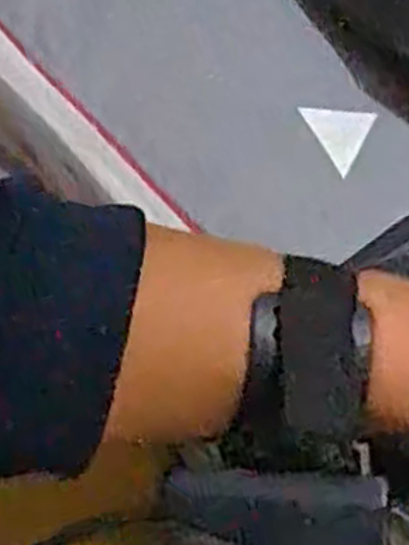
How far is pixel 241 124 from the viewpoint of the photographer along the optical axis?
0.523m

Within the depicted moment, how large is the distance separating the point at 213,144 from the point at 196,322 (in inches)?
8.80

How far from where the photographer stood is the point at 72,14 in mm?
521

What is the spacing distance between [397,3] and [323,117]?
0.107m

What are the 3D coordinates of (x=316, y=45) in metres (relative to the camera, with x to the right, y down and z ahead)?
(0.063, -0.126, 0.521)

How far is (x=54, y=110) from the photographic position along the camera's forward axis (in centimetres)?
47.6

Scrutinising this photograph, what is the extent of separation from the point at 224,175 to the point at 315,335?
24.6 cm

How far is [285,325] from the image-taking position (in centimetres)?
29.6

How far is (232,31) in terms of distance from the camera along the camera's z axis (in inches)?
20.81

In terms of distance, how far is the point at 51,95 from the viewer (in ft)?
1.563

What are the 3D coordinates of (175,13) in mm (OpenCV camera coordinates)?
(-16, -147, 525)

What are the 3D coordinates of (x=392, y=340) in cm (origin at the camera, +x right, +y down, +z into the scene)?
(5.6, 2.0, 29.5)

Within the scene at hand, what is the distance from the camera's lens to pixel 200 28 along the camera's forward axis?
1.725ft

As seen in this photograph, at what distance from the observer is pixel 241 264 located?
316 mm

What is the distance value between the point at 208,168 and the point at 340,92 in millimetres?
84

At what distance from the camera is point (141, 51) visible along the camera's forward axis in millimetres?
526

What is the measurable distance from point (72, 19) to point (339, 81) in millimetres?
154
